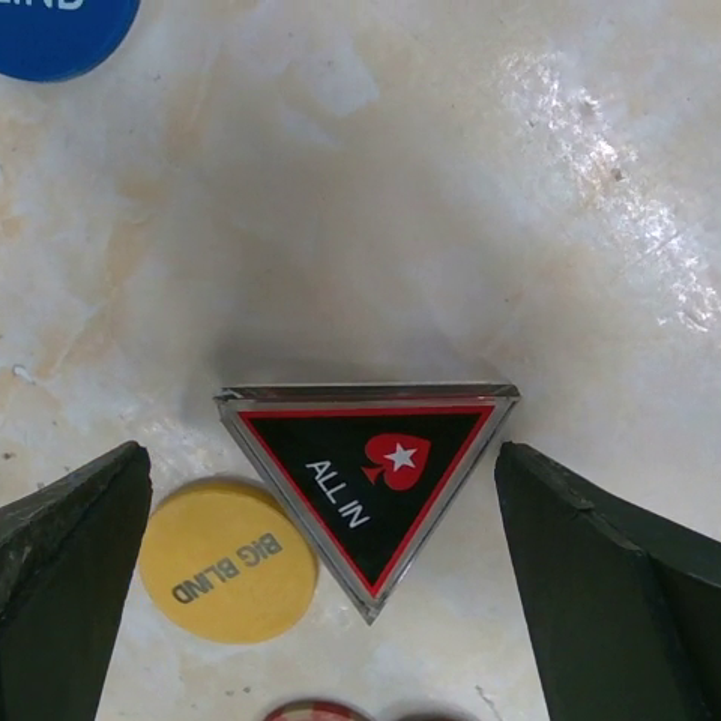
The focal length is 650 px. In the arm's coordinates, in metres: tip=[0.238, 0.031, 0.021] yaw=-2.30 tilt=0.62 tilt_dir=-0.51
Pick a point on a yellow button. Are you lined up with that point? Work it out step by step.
Yellow button: at (226, 564)
Spot straight below the gripper: (329, 449)
Error right in the image ≈ -0.028 m
Error up in the image ≈ -0.036 m
Image right, in the arm's axes = (cos(yaw), sin(yaw)) = (cos(-2.30), sin(-2.30)) = (-0.666, -0.746)
Image up, in the arm's axes = (-sin(yaw), cos(yaw)) = (0.746, -0.666)
Move = error right · image right + error up · image up = -0.028 · (-0.666, -0.746) + (-0.036) · (0.746, -0.666) = (-0.008, 0.045) m
Goal = tip + move = (0.238, 0.031) + (-0.008, 0.045) = (0.230, 0.076) m
Length of the move = √((-0.008)² + 0.045²) = 0.046 m
Lined up (within 0.02 m)? 0.046 ≥ 0.02, so no
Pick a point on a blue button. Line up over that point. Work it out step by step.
Blue button: at (41, 41)
Spot straight below the gripper: (329, 449)
Error right in the image ≈ -0.061 m
Error up in the image ≈ 0.089 m
Image right, in the arm's axes = (cos(yaw), sin(yaw)) = (cos(-2.30), sin(-2.30)) = (-0.666, -0.746)
Image up, in the arm's axes = (-sin(yaw), cos(yaw)) = (0.746, -0.666)
Move = error right · image right + error up · image up = -0.061 · (-0.666, -0.746) + 0.089 · (0.746, -0.666) = (0.107, -0.014) m
Goal = tip + move = (0.238, 0.031) + (0.107, -0.014) = (0.345, 0.017) m
Length of the move = √(0.107² + (-0.014)²) = 0.108 m
Already lined up (within 0.02 m)? 0.108 ≥ 0.02, so no
